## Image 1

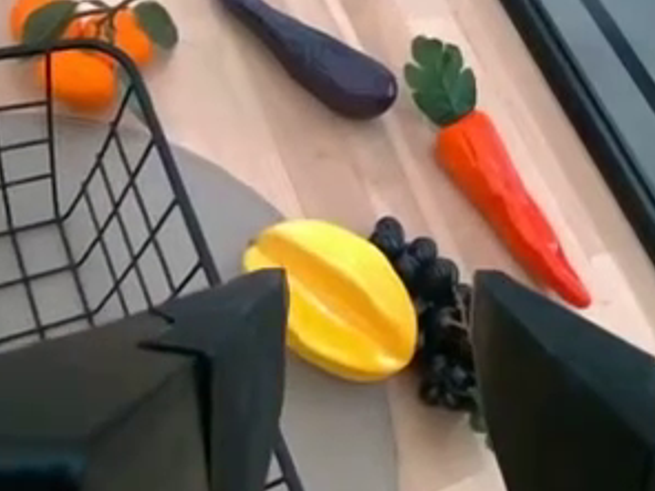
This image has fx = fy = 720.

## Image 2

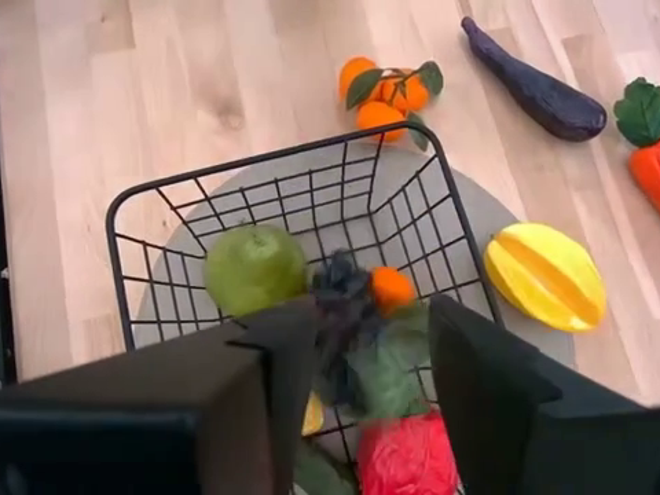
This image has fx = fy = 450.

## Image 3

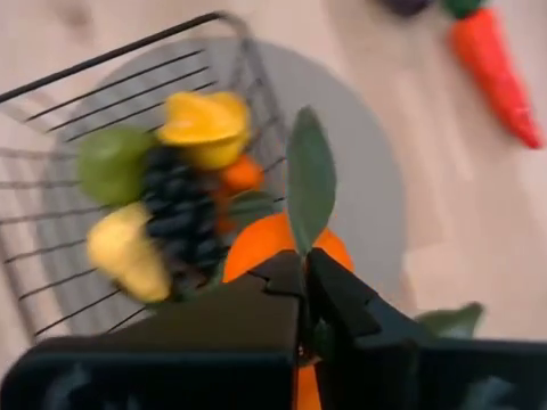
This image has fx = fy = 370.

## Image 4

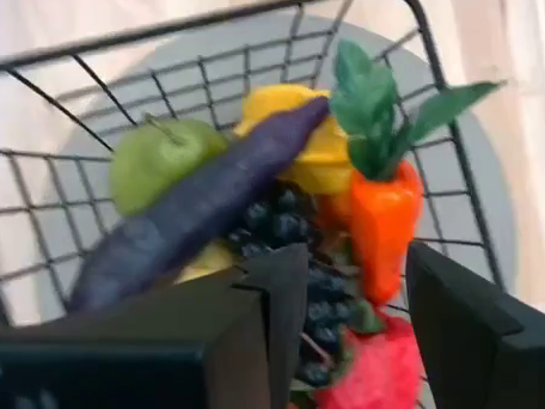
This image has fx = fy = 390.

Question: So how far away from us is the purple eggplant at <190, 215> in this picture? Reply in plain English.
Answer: The purple eggplant at <190, 215> has a depth from the camera of 200 mm.

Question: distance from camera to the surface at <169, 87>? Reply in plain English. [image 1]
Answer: From where the picture was taken, the surface at <169, 87> is about 452 mm away.

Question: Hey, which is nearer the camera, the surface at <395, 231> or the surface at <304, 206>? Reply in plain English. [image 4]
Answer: When the surface at <395, 231> and the surface at <304, 206> are compared by distance to the camera, the closer is the surface at <395, 231>.

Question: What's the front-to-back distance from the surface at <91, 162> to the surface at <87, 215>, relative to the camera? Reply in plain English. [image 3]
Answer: The depth of the surface at <87, 215> minus the depth of the surface at <91, 162> comes out to 77 mm.

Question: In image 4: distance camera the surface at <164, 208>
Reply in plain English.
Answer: The distance from the camera to the surface at <164, 208> comes out to 202 mm.

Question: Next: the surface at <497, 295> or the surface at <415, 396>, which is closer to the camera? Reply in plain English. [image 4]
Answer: Measured from the camera, the closer of the surface at <497, 295> and the surface at <415, 396> is the surface at <497, 295>.

